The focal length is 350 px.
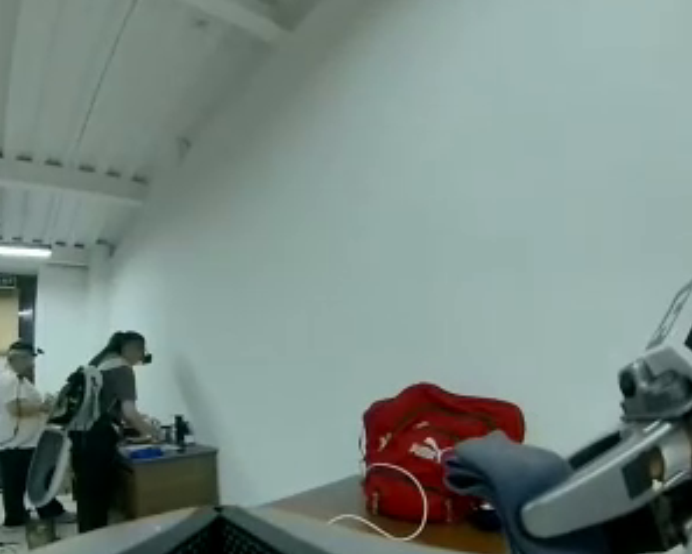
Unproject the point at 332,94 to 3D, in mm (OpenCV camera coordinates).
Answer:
(-21, -770, 1491)

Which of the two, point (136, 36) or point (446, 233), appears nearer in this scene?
point (446, 233)

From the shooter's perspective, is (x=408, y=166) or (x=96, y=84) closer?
(x=408, y=166)

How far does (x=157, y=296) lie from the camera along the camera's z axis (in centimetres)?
234.9

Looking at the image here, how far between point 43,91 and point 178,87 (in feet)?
2.848

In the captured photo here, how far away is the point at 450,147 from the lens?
1.147m

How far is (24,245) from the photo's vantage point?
2.289m

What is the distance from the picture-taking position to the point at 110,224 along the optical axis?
3162mm

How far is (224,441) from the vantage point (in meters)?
1.607

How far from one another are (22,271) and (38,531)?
3072mm

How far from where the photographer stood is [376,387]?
1.181 metres

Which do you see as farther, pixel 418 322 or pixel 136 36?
pixel 136 36

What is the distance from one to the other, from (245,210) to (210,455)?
1.308m

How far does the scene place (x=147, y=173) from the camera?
2.661 metres

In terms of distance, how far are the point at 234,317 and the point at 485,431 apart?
4.252 ft

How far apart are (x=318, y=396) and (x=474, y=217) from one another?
2.664 ft

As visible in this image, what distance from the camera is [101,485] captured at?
1317mm

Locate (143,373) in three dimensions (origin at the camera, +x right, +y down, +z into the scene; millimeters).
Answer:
(-1564, 750, 2380)

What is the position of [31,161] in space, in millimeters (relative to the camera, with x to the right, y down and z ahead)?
(-2286, -1040, 1980)

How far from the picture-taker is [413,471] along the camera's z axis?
73.3cm

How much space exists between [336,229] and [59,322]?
3516 millimetres
